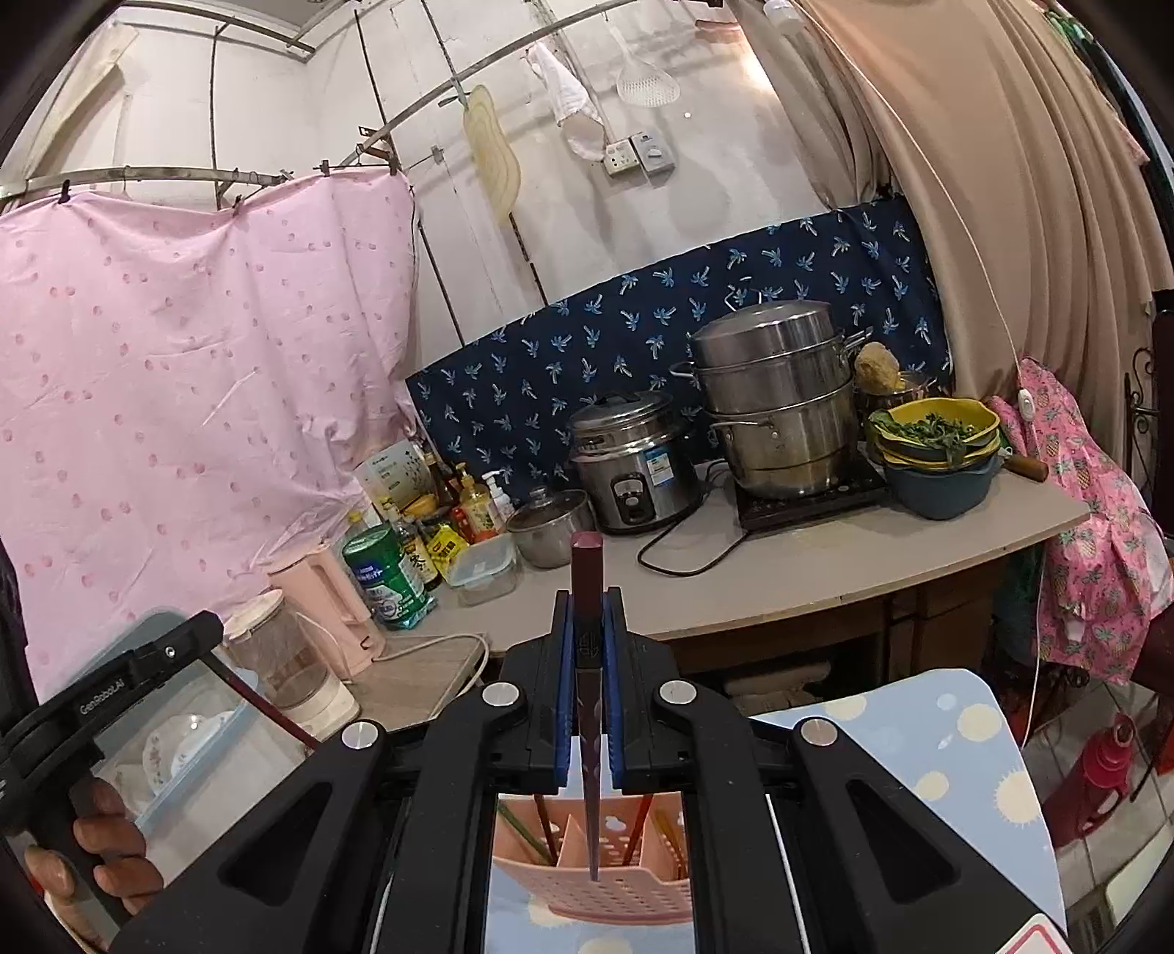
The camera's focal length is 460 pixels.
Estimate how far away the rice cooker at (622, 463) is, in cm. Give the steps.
Real span ~ 22.2 cm
Edges: (579, 474), (684, 449)
Span in pixels = sqrt((684 - 579)**2 + (474 - 449)**2) = 108 px
Distance from the camera = focal length * real span / span in pixels = 460 * 22.2 / 108 = 94.6 cm
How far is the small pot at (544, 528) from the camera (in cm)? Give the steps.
Real span ~ 18.7 cm
Edges: (524, 559), (579, 490)
Span in pixels = sqrt((579 - 524)**2 + (559 - 490)**2) = 88 px
Distance from the camera = focal length * real span / span in pixels = 460 * 18.7 / 88 = 97.8 cm
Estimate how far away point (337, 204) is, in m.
0.91
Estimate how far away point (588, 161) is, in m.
0.99
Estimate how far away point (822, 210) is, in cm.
91.1
